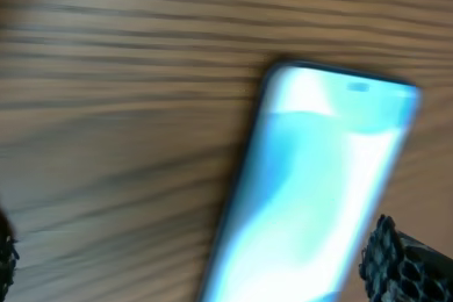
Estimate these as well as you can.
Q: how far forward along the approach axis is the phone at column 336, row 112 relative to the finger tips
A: 4.5 cm
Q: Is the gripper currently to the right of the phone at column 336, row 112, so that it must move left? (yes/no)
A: no
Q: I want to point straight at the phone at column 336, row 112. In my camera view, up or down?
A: up
